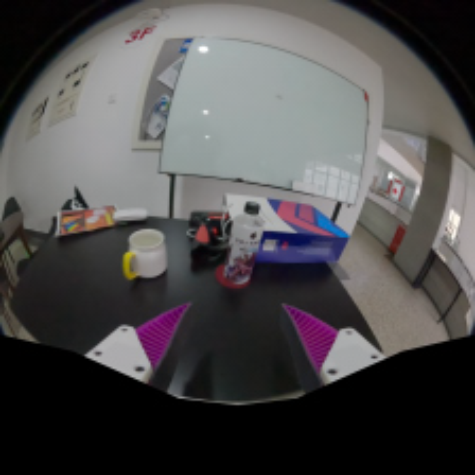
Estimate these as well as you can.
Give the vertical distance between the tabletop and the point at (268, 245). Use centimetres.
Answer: 5.5 cm
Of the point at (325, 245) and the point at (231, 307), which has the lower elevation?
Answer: the point at (231, 307)
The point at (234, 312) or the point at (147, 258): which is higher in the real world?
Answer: the point at (147, 258)
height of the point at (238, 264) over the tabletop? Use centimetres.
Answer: 6.6 cm
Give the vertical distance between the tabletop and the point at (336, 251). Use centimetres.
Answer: 5.4 cm
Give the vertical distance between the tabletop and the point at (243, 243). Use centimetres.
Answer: 11.8 cm
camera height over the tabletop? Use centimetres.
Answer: 30.4 cm
